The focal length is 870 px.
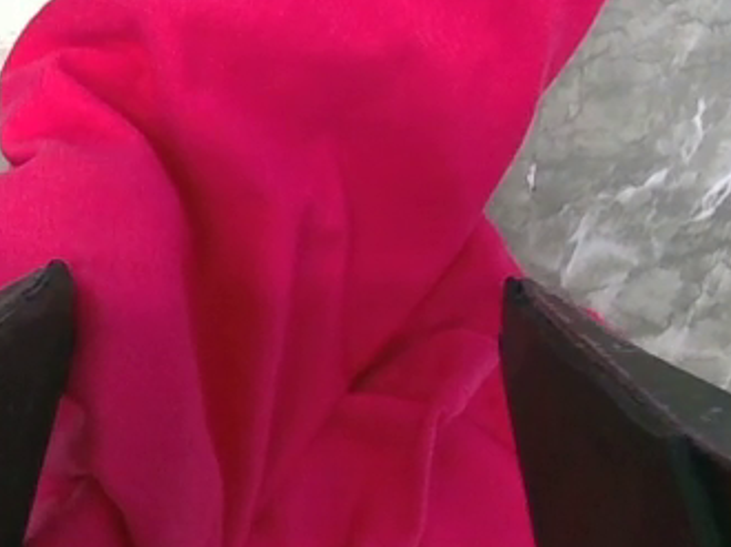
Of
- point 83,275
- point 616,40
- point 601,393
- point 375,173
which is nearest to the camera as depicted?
point 601,393

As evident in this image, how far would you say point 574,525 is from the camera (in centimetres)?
11.2

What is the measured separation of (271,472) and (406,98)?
95 mm

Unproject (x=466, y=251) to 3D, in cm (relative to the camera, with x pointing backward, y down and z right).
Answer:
(-22.4, -0.6, 2.5)

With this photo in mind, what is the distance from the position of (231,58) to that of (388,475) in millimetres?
111

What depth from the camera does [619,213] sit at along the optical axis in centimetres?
26.5

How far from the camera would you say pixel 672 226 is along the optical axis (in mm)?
271

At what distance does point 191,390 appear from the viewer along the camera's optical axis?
17.9cm

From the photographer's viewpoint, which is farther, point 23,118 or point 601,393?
point 23,118

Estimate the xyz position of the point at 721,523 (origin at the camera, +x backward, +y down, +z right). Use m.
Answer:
(-0.072, 0.020, 0.028)

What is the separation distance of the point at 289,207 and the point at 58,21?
0.213ft

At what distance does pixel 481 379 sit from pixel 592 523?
126mm

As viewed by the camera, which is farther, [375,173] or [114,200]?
[375,173]

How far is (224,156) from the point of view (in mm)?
182

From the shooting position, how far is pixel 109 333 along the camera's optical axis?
16.5 cm

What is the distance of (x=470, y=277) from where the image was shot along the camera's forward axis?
0.226 meters

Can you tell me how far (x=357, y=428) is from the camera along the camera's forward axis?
22.2 cm

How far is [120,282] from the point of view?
0.166 meters

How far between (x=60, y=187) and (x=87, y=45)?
0.035 metres

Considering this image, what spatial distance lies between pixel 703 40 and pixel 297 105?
0.143 m

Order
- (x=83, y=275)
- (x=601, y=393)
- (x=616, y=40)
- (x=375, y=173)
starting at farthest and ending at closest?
1. (x=616, y=40)
2. (x=375, y=173)
3. (x=83, y=275)
4. (x=601, y=393)

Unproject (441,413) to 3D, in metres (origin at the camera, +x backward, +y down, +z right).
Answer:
(-0.223, 0.034, 0.019)

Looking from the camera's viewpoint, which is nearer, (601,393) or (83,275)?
(601,393)
